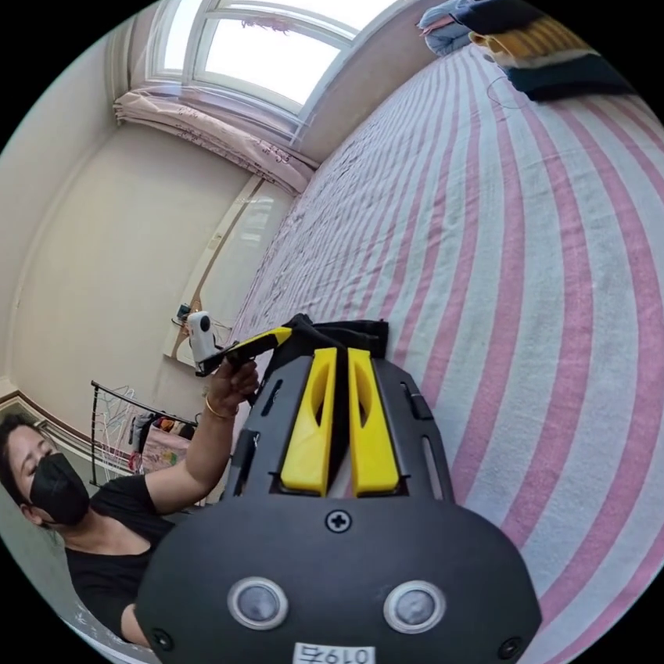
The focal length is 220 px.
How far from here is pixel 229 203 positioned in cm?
209.2

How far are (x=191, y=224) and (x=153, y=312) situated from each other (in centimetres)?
98.9

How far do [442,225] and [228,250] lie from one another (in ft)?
7.682

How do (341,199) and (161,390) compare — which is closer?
(341,199)

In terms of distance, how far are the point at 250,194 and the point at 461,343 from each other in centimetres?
277.2

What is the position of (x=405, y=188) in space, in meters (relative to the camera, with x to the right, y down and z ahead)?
(0.109, -0.222, 0.285)

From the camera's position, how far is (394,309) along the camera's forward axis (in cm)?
20.3

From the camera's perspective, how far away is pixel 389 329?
0.648 feet

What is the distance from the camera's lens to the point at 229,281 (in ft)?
6.754

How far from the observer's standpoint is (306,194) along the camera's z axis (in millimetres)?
1722

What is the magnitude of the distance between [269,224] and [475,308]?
8.329 ft

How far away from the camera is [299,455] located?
0.206 ft

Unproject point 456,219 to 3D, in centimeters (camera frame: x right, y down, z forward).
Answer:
(11.3, -10.7, 17.0)

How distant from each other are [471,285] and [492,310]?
28mm

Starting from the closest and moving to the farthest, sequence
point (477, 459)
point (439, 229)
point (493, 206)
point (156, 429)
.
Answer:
point (477, 459), point (493, 206), point (439, 229), point (156, 429)

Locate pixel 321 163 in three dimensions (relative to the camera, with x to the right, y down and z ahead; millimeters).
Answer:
(-123, -1842, 2006)

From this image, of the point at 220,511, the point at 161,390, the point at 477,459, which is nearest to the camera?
the point at 220,511

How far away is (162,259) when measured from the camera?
1.810 meters

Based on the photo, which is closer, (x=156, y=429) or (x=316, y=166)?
(x=156, y=429)

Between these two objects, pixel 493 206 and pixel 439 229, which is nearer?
pixel 493 206

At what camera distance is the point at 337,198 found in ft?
2.133

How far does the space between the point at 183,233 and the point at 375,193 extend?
2.366 metres

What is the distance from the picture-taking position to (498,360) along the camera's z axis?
0.326 ft
